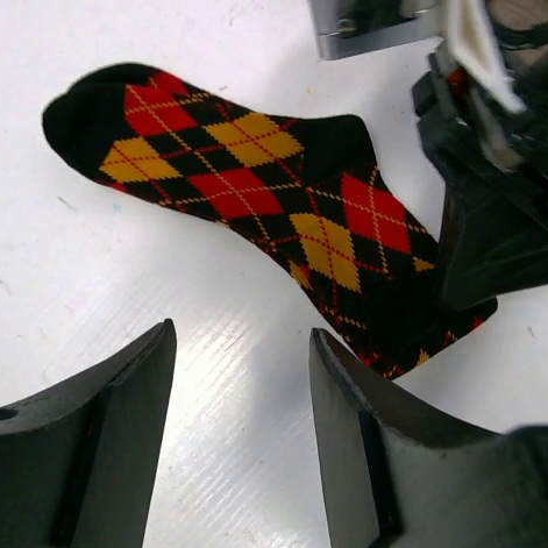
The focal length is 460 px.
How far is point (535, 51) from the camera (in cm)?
16.2
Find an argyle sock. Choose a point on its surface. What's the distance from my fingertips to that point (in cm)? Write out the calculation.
Where the fingertips would meet: pixel (241, 336), depth ≈ 14.9 cm
Argyle sock: pixel (297, 185), depth ≈ 27.4 cm
Ahead = object depth - fingertip depth = 27.4 - 14.9 = 12.5 cm
Right of the fingertips ≈ 2.8 cm
Down from the fingertips ≈ -7.6 cm
Straight-line distance = √(ahead² + right² + down²) = √(12.5² + 2.8² + (-7.6)²) = 14.9 cm
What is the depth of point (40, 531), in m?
0.07
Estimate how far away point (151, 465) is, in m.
0.12
